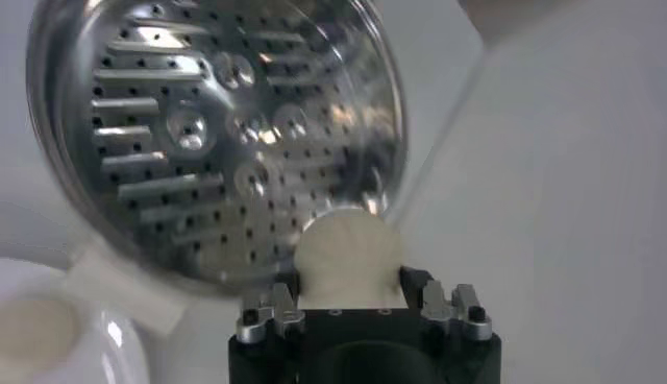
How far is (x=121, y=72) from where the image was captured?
0.279 m

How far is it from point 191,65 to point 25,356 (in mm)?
339

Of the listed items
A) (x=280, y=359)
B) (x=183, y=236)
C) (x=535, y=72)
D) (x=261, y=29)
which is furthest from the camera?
(x=535, y=72)

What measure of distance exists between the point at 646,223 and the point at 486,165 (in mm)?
240

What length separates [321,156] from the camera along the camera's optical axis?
373 millimetres

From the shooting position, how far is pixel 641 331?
0.297m

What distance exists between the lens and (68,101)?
249 mm

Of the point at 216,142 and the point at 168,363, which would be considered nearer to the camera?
the point at 216,142

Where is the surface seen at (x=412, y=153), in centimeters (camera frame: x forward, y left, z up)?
(64.4, -14.2, 8.3)

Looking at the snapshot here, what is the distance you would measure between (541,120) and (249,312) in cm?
55.1

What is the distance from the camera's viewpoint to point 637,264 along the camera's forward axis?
1.077ft

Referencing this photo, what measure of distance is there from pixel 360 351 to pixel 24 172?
41.1 centimetres

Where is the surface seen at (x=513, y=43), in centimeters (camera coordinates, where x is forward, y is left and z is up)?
(73.3, -38.1, 33.3)

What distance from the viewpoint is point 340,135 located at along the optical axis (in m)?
0.384

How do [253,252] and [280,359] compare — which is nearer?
[280,359]

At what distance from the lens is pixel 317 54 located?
376 millimetres

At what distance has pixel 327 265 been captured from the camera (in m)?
0.228
